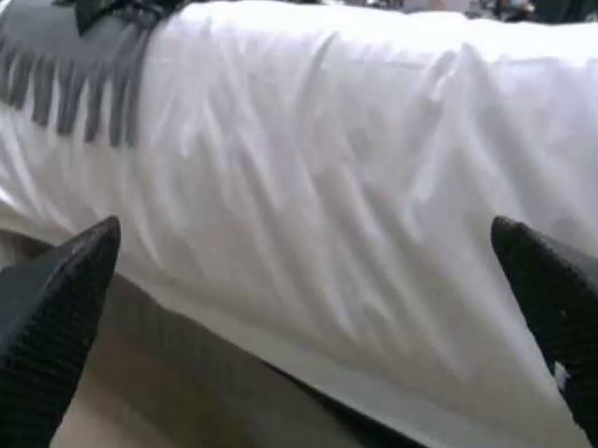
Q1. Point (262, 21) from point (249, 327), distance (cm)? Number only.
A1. 29.1

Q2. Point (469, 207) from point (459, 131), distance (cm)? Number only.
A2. 5.2

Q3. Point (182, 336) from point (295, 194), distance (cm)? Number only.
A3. 49.0

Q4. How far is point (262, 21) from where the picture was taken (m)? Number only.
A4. 0.495

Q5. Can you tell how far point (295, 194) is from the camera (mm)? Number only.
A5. 477

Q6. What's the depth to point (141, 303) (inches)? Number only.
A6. 35.4

